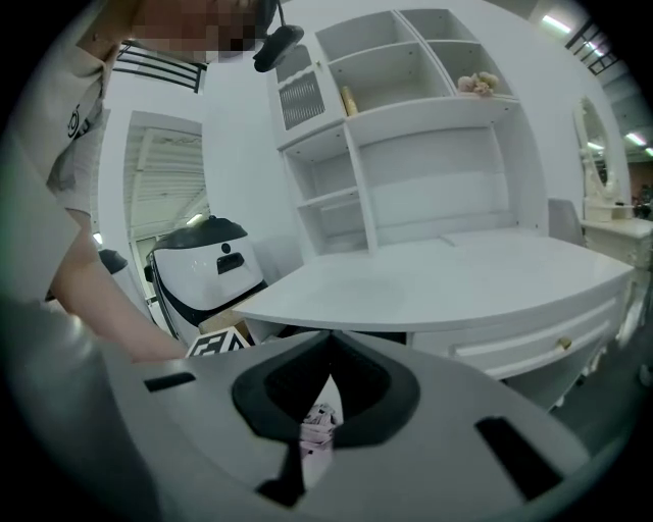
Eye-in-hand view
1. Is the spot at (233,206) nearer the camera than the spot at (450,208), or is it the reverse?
The spot at (450,208)
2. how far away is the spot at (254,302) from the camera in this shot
Approx. 14.7 in
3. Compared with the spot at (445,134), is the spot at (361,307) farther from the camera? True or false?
False
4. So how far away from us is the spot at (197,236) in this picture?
Approx. 23.3 in
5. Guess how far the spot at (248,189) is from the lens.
Approx. 39.8 in
